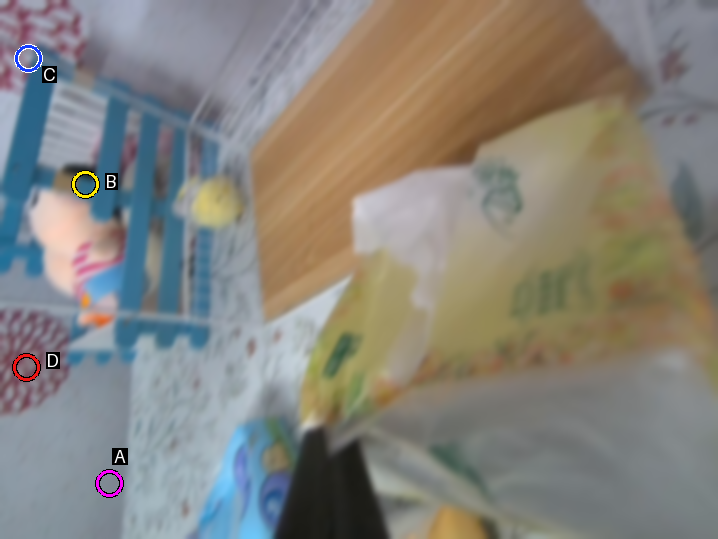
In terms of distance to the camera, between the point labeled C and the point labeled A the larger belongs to the point labeled A.
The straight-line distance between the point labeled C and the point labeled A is 64.5 centimetres.
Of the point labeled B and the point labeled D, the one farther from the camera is the point labeled D.
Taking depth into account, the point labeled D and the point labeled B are 43.1 centimetres apart.
